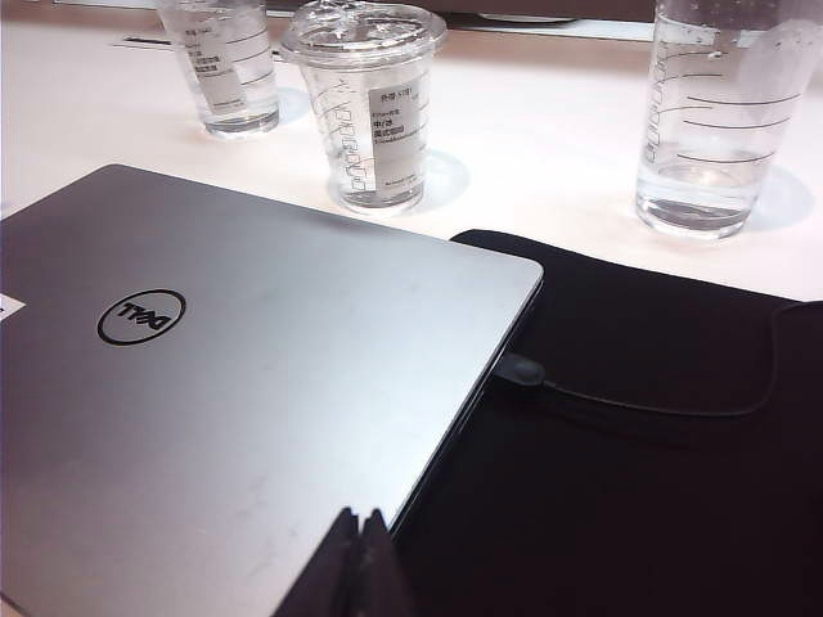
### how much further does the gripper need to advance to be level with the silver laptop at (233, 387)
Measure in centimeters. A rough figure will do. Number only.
12

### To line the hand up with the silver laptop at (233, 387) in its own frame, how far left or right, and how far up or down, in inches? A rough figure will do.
left 3 and down 3

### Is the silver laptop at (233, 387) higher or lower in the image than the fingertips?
higher

